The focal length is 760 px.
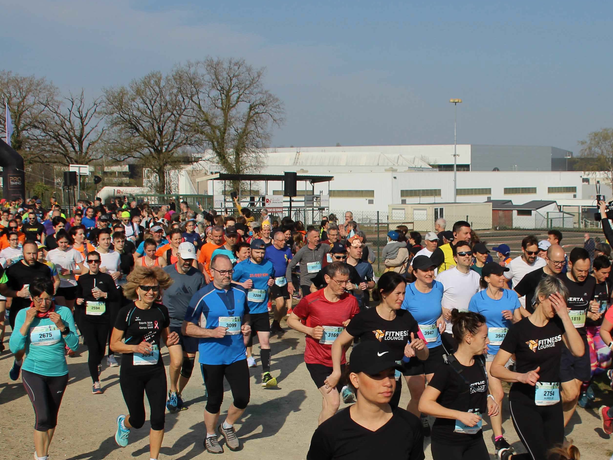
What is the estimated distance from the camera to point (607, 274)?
9.20 meters

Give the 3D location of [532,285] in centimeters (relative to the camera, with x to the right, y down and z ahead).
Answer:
(250, 61, 813)

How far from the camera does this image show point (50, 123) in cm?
5797

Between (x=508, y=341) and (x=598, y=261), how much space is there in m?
3.91

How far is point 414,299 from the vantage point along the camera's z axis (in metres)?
7.39

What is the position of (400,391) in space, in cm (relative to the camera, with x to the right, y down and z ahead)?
(96, 165, 758)

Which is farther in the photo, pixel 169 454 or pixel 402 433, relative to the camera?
pixel 169 454

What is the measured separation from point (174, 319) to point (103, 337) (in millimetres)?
1521

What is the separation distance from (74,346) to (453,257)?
5505 mm

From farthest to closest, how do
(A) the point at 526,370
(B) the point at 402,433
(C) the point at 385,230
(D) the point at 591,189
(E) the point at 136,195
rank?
(D) the point at 591,189 > (E) the point at 136,195 > (C) the point at 385,230 > (A) the point at 526,370 > (B) the point at 402,433

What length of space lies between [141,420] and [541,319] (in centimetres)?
391

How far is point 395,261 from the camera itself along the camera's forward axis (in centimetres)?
866

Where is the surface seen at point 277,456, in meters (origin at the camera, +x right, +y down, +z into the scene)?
(-0.29, 2.29, 7.53)

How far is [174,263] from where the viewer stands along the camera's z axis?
33.1 ft

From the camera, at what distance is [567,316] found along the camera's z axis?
533 centimetres

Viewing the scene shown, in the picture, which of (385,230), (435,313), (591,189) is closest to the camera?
(435,313)

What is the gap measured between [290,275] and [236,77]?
46.4 meters

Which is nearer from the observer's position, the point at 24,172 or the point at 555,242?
the point at 555,242

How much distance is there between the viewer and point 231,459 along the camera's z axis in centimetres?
752

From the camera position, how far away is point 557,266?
741cm

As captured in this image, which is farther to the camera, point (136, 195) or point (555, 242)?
point (136, 195)

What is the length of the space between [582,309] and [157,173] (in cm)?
5133

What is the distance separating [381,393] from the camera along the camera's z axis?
359cm
